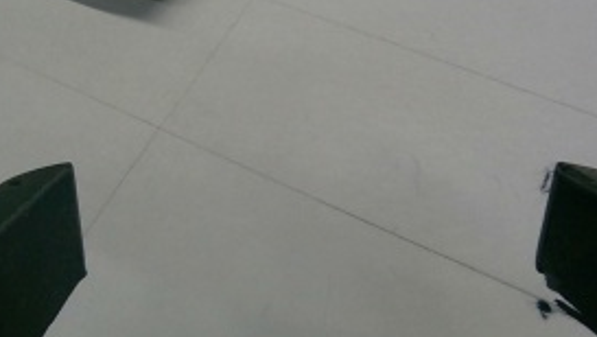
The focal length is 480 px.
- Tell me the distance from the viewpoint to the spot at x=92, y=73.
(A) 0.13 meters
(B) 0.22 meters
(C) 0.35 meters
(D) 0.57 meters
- (B) 0.22 meters
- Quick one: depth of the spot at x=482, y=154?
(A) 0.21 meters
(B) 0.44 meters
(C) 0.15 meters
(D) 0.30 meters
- (A) 0.21 meters
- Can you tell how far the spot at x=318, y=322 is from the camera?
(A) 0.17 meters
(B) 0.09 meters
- (A) 0.17 meters
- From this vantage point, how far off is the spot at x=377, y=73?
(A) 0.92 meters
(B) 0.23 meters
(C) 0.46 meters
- (B) 0.23 meters
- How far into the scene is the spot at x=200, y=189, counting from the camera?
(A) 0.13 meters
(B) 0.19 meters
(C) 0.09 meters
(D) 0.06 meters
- (B) 0.19 meters
